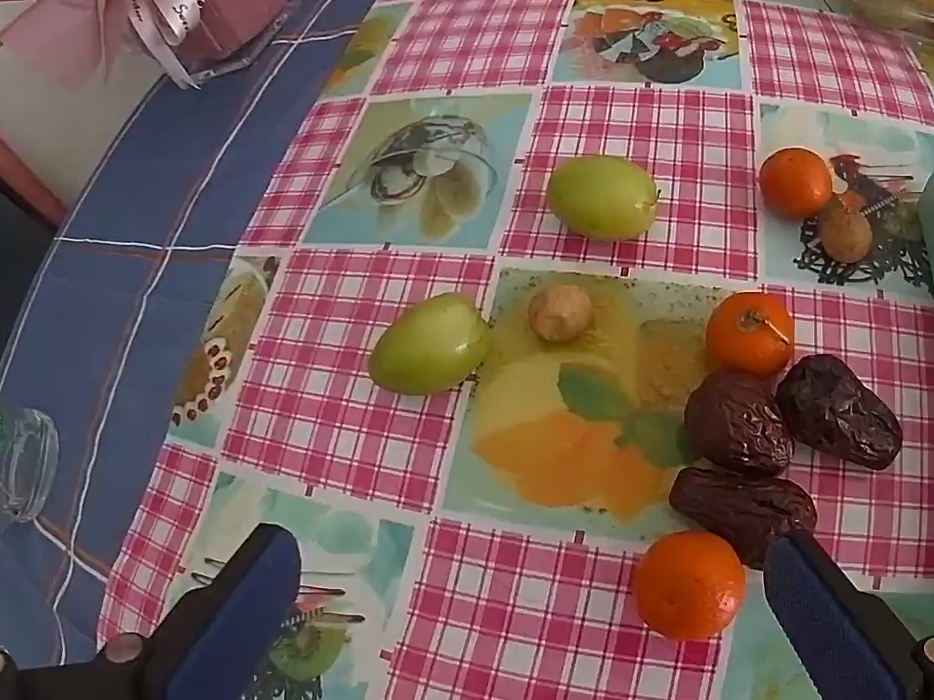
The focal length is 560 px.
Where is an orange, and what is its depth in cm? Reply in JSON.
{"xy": [687, 576], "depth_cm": 16.7}
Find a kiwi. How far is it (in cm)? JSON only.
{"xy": [302, 654], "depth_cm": 20.1}
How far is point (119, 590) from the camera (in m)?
0.223
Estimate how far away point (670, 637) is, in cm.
17.1
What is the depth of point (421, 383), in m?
0.223
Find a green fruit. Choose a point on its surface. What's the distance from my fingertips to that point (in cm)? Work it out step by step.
Where the fingertips would meet: pixel (526, 510), depth ~ 13.1 cm
Green fruit: pixel (606, 198), depth ~ 23.2 cm
Ahead = object depth - fingertip depth = 23.2 - 13.1 = 10.1 cm
Right of the fingertips ~ 3.4 cm
Down from the fingertips ~ -10.6 cm
Total distance = sqrt(ahead**2 + right**2 + down**2) = sqrt(10.1**2 + 3.4**2 + (-10.6)**2) = 15.0 cm
